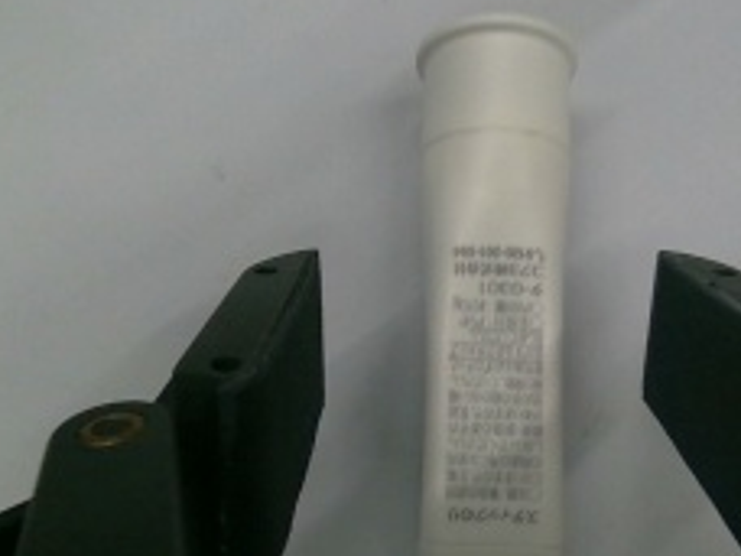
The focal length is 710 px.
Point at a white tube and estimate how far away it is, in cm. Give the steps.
Pixel: (495, 63)
Opposite edges: (432, 326), (562, 327)
Span in the image = sqrt((562 - 432)^2 + (327 - 326)^2) = 130 px
True span: about 1.9 cm
Depth = focal length * true span / span in the image = 710 * 1.9 / 130 = 10.4 cm
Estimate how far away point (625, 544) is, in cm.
11.5
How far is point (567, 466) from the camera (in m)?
0.118
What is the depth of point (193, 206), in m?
0.129
